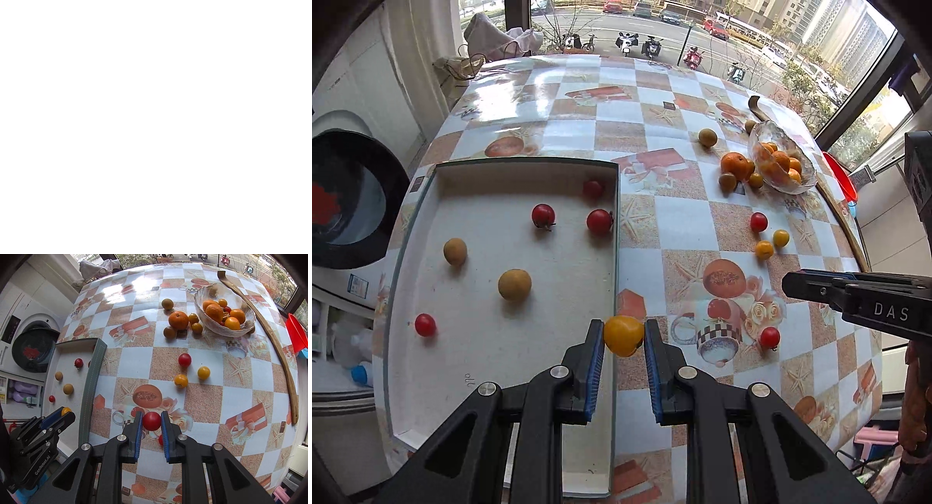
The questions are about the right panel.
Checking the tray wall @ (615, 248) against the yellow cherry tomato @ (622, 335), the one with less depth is the yellow cherry tomato.
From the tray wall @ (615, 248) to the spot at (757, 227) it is 7.0in.
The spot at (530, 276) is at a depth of 7.3in.
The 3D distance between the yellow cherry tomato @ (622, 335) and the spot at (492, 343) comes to 5.1in.
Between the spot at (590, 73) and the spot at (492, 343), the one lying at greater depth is the spot at (590, 73).
